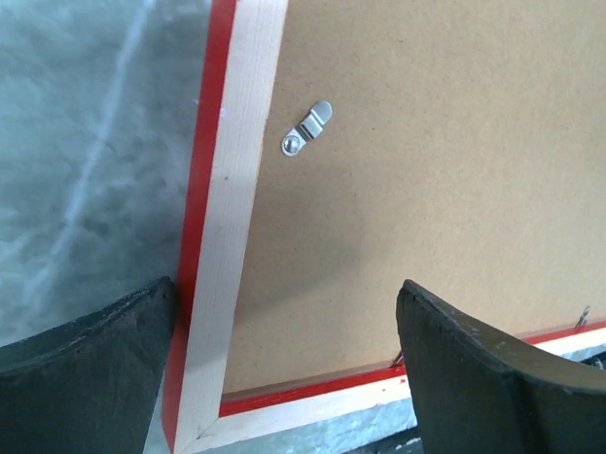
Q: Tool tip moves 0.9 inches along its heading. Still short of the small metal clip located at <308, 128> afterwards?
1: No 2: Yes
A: 2
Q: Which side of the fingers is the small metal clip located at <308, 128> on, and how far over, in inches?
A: right 0.3 inches
